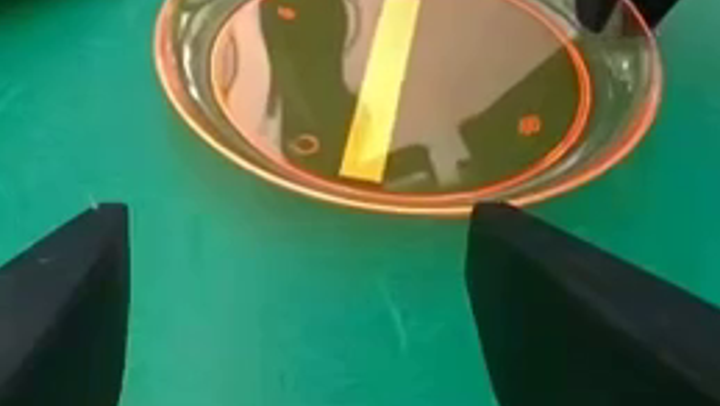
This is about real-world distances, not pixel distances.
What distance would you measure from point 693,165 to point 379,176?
0.089 m

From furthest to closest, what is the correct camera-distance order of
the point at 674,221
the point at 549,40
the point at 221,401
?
1. the point at 549,40
2. the point at 674,221
3. the point at 221,401

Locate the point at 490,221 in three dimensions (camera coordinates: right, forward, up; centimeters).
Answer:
(1.4, 10.7, -0.2)

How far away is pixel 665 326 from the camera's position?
0.079 metres

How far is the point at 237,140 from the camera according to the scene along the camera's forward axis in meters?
0.264

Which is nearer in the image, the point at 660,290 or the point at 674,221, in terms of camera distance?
the point at 660,290

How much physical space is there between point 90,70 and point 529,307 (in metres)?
0.221

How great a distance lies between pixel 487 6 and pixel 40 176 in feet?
0.538

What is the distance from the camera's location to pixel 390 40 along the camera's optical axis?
30.4 centimetres

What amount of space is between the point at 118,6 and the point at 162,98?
2.13 inches

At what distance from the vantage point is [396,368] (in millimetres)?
218

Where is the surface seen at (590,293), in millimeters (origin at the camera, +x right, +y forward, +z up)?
(20, 85, -8)

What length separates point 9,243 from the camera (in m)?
0.233

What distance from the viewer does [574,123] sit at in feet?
0.918

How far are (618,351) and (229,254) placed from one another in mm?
167

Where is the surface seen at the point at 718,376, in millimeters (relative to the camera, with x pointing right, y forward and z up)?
(25, 71, -12)

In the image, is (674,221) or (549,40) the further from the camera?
(549,40)

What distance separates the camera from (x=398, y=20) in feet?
1.022

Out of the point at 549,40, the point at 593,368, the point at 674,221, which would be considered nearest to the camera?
the point at 593,368

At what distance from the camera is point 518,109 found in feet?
0.930

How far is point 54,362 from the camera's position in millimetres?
73

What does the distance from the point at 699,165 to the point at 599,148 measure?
2.9cm
